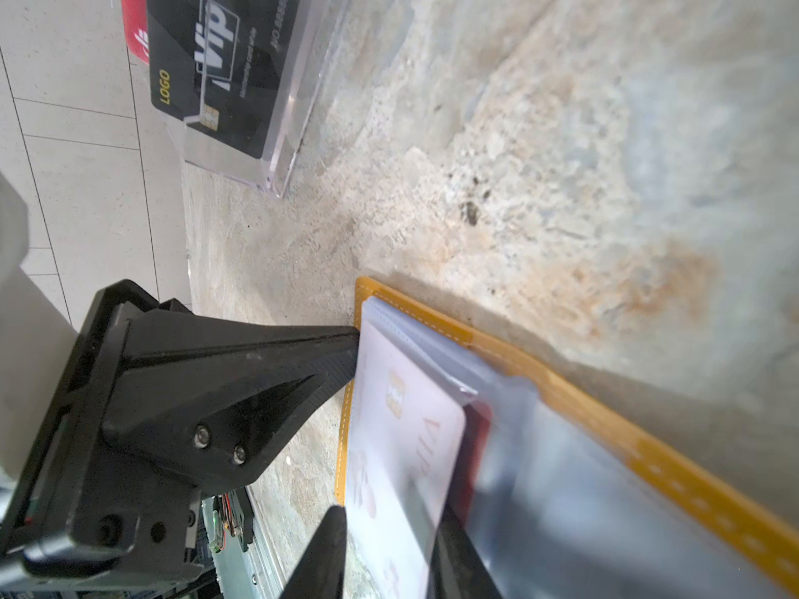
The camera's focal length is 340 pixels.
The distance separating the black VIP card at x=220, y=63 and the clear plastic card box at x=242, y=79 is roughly 0.9 cm.
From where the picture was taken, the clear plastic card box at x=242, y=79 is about 15.6 cm away.
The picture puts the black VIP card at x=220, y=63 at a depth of 15.1 cm.
